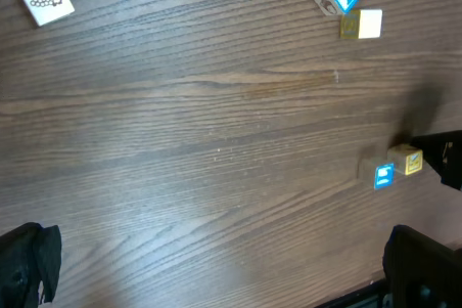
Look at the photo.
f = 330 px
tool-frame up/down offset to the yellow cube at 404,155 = 159 mm down.
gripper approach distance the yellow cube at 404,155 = 312 mm.
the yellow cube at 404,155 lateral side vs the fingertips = Right.
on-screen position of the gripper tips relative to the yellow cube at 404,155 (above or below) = Below.
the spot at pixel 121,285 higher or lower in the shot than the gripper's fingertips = Lower.
